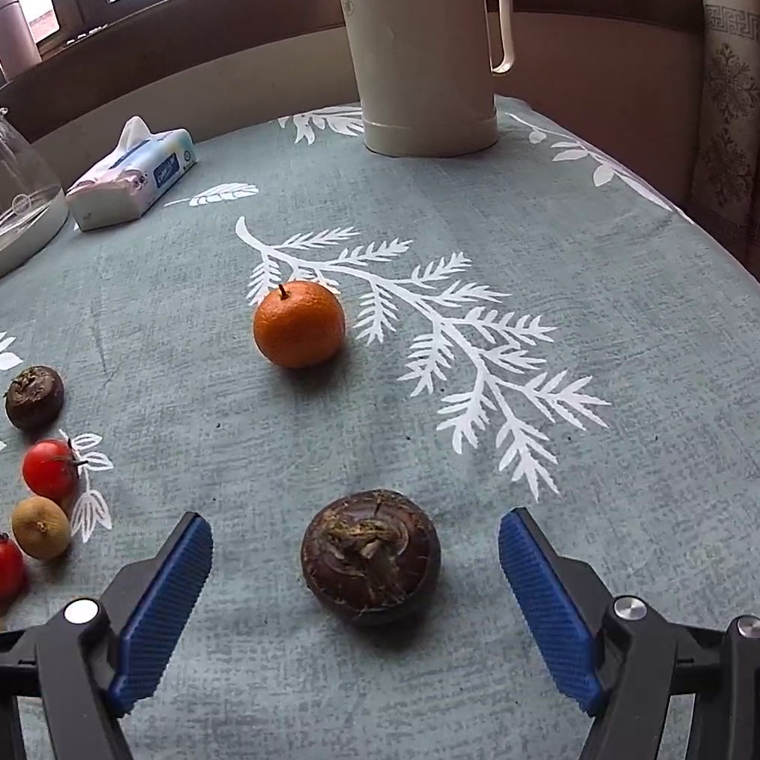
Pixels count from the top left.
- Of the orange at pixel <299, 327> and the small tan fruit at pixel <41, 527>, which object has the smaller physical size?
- The small tan fruit
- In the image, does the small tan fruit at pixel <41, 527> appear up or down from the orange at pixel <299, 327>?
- Down
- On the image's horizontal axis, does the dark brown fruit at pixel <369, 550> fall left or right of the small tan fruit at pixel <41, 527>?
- Right
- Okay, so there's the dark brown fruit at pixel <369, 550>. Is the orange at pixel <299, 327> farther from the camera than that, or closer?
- Farther
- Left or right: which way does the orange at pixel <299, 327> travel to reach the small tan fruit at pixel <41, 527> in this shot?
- Left
